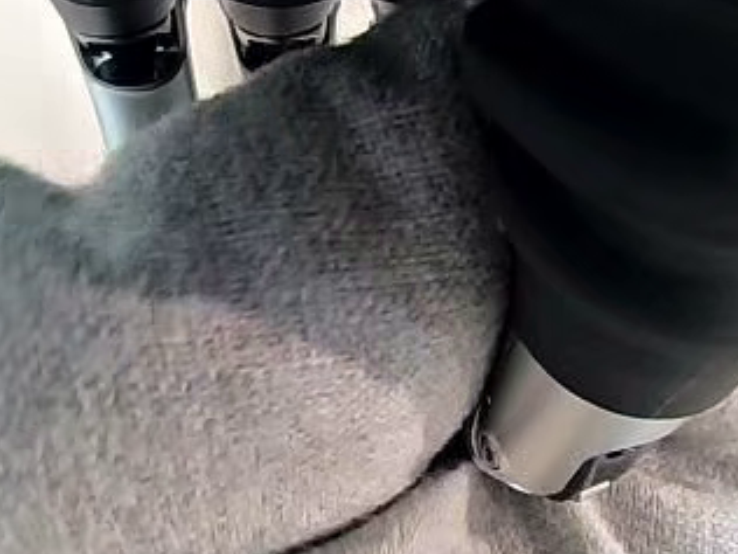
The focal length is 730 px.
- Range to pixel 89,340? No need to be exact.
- about 7 cm
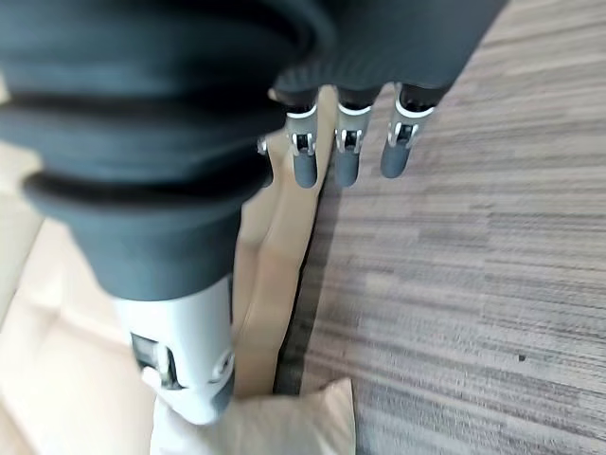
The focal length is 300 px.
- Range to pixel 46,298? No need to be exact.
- about 60 cm
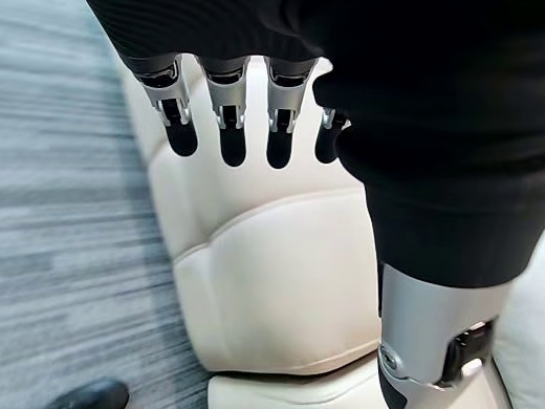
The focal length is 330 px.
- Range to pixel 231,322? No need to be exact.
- about 43 cm
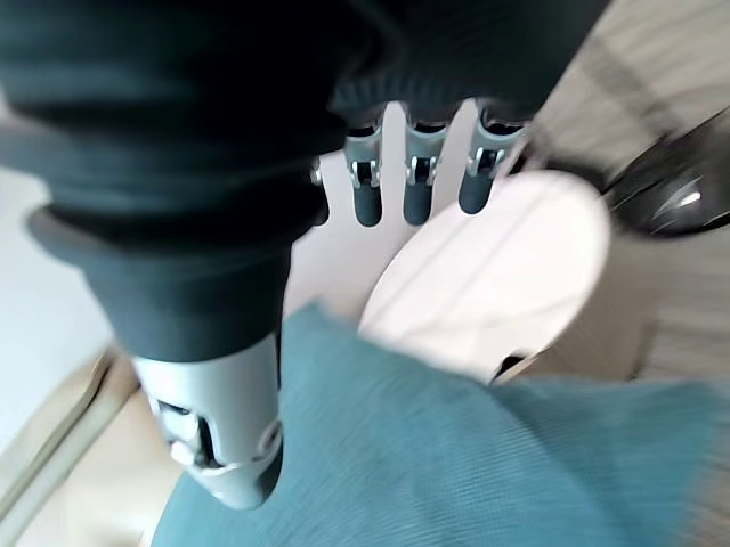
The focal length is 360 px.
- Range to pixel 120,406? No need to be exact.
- about 70 cm
